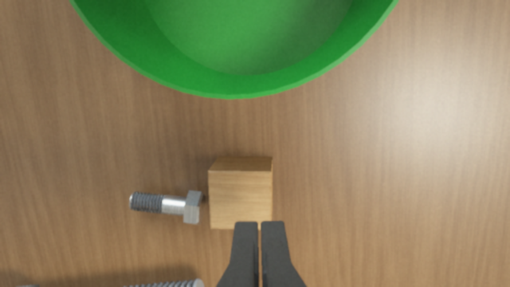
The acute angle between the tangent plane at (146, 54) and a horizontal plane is 86°.
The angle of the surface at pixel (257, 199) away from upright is 90°.
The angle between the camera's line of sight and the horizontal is 77°.
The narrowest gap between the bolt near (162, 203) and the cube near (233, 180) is 0.007 m.
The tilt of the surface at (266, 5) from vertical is 90°.
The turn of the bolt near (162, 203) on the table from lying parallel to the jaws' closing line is 6°.
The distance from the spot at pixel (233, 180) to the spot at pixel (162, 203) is 0.044 m.
